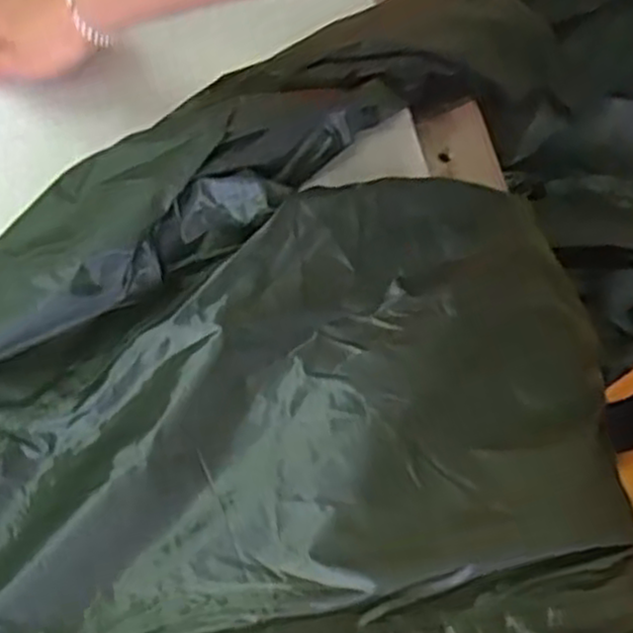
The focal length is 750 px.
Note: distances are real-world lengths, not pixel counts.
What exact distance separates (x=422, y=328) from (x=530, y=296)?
0.091 metres

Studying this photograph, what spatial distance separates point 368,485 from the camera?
413mm

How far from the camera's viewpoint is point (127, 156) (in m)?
0.420

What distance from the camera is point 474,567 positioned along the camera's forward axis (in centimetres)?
40.8

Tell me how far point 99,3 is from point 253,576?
0.344 meters

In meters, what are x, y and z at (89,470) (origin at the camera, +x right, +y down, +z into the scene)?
(-0.122, 0.083, 0.383)

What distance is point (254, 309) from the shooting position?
42.9 centimetres

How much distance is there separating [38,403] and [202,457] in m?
0.097

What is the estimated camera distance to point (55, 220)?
404 mm

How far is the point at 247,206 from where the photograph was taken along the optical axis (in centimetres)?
44.5

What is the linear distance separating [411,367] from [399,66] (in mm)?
207

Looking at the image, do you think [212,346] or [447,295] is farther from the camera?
[447,295]

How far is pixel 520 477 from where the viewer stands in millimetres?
444

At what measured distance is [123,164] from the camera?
1.369ft

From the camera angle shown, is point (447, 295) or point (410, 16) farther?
point (410, 16)

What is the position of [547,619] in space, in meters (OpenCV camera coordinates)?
(0.117, 0.160, 0.414)

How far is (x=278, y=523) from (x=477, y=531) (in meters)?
0.105

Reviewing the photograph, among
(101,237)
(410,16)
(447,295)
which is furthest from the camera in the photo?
(410,16)

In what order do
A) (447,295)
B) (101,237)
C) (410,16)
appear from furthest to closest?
1. (410,16)
2. (447,295)
3. (101,237)

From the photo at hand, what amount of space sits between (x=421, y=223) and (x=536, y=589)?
21.9cm

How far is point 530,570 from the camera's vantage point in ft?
1.401

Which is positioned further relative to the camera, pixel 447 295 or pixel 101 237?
pixel 447 295

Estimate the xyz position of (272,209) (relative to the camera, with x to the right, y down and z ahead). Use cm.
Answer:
(-2.9, -6.1, 44.9)
